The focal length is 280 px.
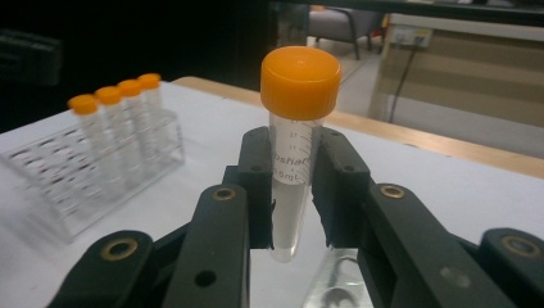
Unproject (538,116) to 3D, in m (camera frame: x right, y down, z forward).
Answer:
(1.186, -0.168, 1.234)

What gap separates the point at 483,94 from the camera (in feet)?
4.25

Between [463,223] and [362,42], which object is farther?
[362,42]

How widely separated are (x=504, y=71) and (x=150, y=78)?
150.8cm

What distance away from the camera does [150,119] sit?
0.32 metres

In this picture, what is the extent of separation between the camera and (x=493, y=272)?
5.5 cm

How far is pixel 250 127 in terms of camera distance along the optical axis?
18.08 inches

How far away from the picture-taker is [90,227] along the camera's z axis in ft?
0.92

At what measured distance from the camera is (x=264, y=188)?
3.12 inches

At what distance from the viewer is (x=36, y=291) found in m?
0.23

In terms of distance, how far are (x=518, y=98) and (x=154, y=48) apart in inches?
63.65

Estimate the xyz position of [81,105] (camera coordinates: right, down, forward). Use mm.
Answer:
(-165, -42, 241)

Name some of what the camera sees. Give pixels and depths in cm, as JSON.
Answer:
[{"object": "held tube", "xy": [295, 146], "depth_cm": 8.7}]

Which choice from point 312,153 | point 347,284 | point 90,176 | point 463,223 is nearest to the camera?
point 312,153

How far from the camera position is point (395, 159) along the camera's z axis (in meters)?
0.39

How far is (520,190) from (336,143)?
1.275 feet

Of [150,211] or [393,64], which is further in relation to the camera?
[393,64]

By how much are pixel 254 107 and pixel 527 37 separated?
1.30m
